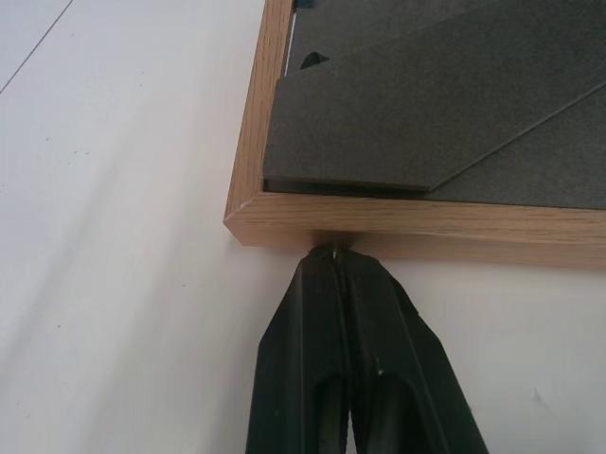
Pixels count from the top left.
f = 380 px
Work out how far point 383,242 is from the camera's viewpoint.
Looks like 8.6 centimetres.
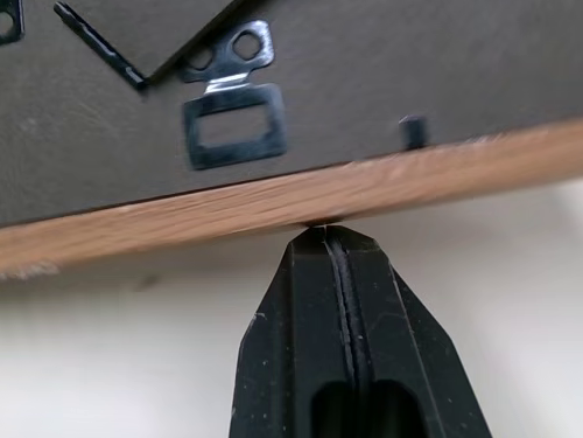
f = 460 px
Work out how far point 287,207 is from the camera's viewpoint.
Looks like 8.8 centimetres.
